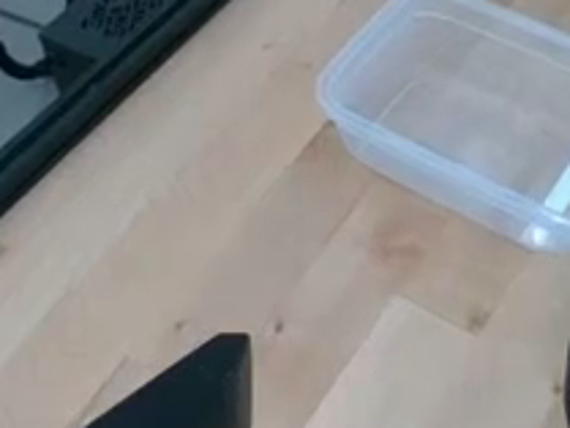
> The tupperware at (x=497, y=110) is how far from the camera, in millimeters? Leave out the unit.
519
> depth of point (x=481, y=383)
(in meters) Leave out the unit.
0.416
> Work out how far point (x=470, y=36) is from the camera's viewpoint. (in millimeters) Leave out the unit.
510
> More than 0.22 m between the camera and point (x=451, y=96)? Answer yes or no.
Yes.
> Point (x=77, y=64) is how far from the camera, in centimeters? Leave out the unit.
96.8
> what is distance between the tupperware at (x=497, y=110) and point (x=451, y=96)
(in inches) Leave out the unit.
1.1
